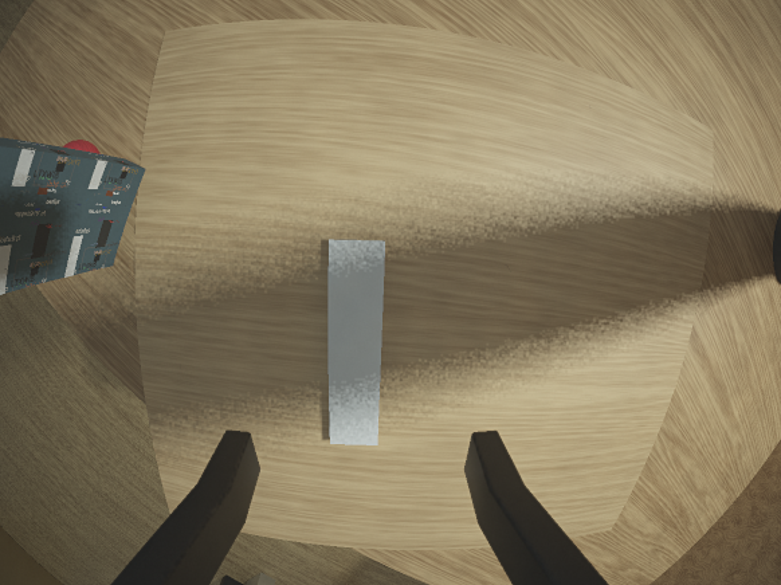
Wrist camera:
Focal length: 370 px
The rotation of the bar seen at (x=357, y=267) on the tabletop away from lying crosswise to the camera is 88 degrees.
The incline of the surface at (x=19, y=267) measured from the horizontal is 90 degrees.
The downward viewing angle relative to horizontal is 79 degrees.
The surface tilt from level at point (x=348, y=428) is 0 degrees.
